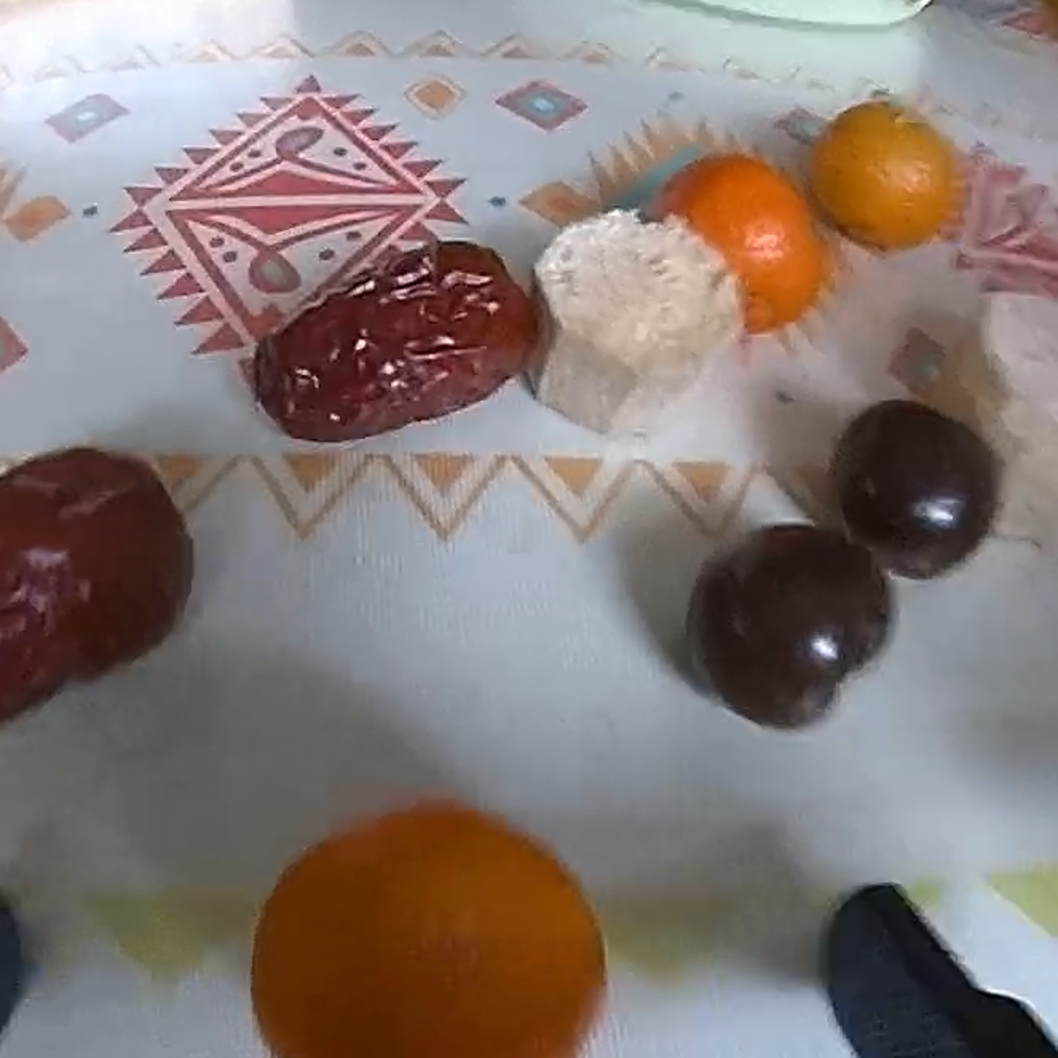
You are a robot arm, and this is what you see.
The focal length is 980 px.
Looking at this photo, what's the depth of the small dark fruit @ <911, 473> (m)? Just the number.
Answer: 0.126
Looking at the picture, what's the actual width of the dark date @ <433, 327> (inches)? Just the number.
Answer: 0.9
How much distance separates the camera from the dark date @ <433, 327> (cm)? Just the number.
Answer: 13.7
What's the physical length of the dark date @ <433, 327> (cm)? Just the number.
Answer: 4.1
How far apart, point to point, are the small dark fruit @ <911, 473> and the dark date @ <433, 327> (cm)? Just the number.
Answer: 7.2
